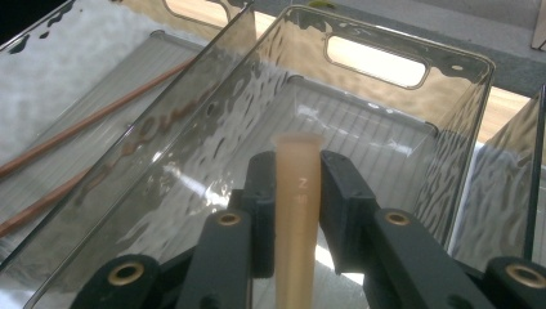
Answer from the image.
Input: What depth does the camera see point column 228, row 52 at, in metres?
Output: 0.225 m.
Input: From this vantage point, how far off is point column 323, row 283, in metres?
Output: 0.189 m.
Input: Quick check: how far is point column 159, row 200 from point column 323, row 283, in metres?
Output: 0.122 m.
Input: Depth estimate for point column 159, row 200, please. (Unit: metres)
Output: 0.176 m.
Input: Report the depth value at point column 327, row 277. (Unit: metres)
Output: 0.191 m.
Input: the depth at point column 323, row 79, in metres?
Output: 0.274 m.
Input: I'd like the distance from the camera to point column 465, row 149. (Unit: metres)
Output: 0.153 m.
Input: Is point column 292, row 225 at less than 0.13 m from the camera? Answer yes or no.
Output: Yes.
